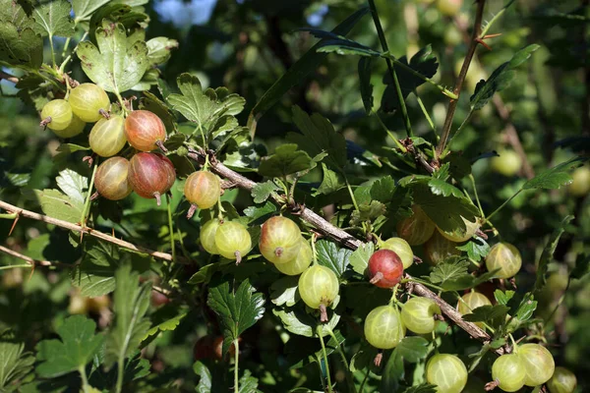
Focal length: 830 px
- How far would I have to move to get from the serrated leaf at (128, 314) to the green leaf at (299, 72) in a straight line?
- Around 14.9 cm
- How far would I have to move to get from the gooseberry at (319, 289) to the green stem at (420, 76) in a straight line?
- Around 10.9 cm
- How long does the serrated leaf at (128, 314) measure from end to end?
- Around 3.8 cm
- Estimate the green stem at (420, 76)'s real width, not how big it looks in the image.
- Around 0.2 cm
